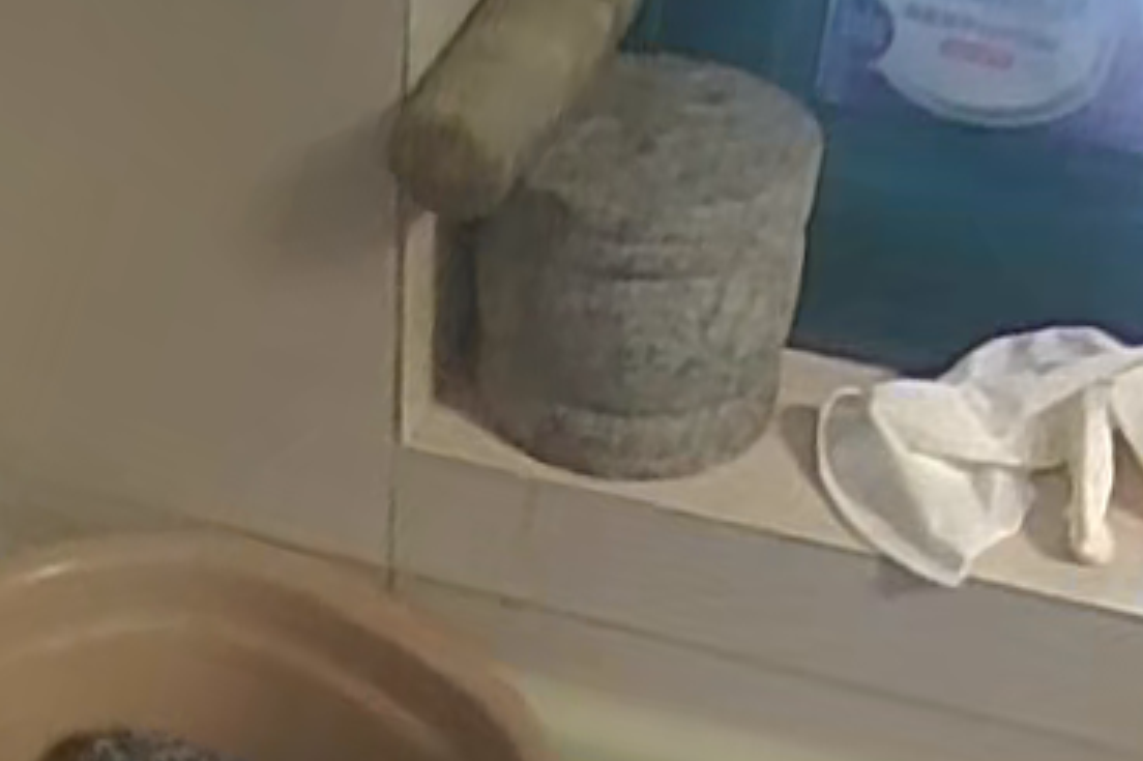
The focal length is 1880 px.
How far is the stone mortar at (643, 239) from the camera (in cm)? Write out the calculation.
Endpoints: (640, 51), (640, 480)
Physical size: about 14.1 cm
Size in pixels = 480 - 51 = 429 px
Depth = focal length * physical size / size in pixels = 1880 * 14.1 / 429 = 61.8 cm
